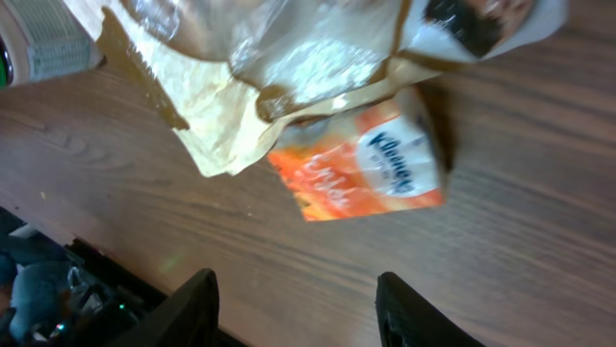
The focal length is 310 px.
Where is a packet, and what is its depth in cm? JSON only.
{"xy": [356, 162], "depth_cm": 13.0}
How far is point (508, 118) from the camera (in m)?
0.13
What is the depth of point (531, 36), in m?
0.10
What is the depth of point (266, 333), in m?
0.32
